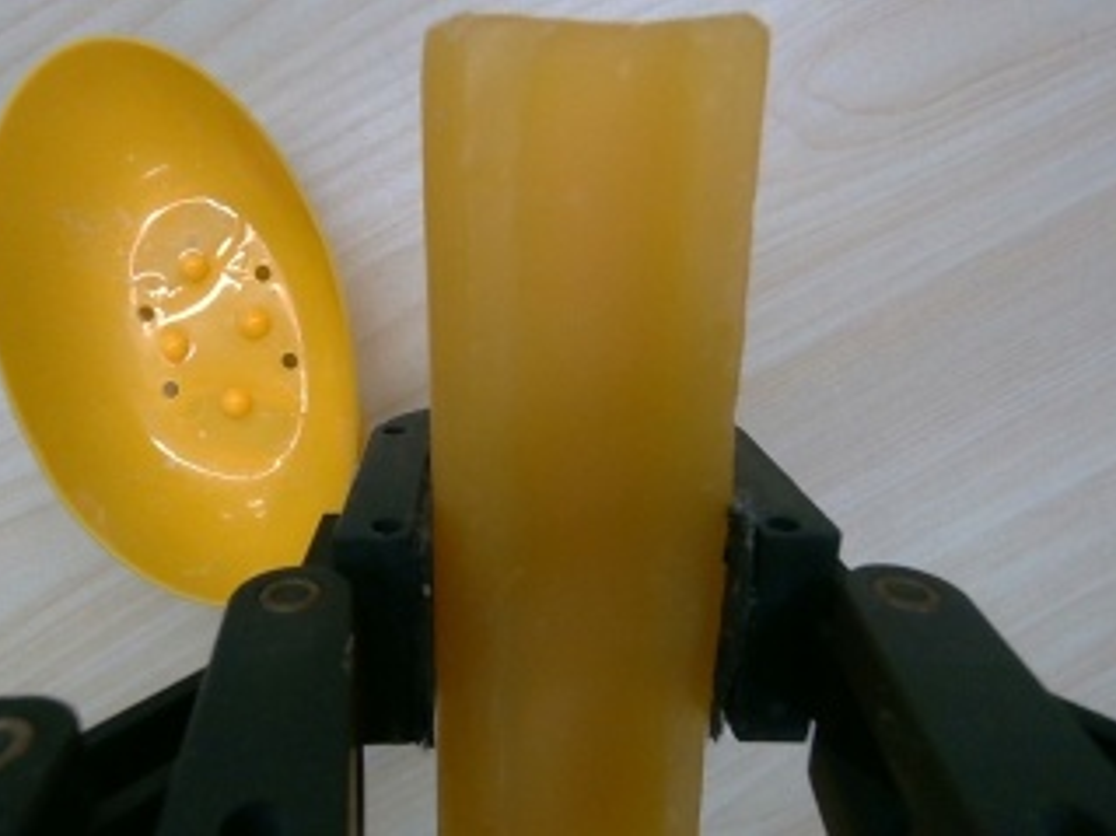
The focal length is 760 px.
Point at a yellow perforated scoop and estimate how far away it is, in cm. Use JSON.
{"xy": [159, 274], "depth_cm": 19.7}
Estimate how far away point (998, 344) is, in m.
0.245
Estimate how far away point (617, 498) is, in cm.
7.3
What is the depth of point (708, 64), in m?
0.062
